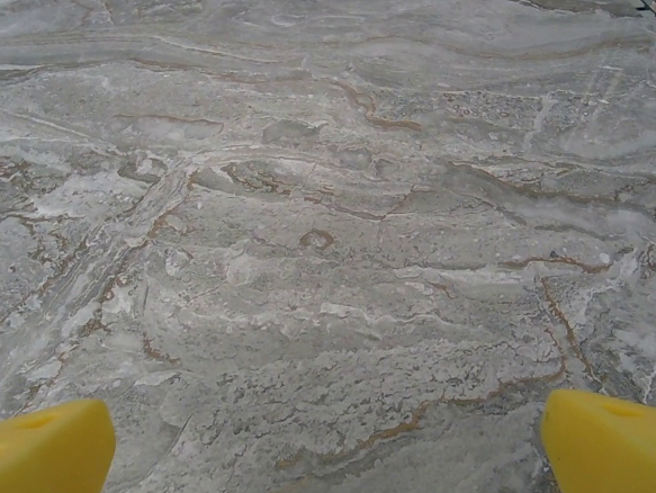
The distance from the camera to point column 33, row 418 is 8.2 cm.
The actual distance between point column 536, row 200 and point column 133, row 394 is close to 19.3 cm.
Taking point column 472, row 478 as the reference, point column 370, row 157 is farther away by 9.2 cm.
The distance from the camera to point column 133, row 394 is 15.7 cm.
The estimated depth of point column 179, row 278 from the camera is 18.7 cm.
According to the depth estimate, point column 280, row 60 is 29.1 cm from the camera.
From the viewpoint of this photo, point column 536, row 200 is 21.0 cm away.
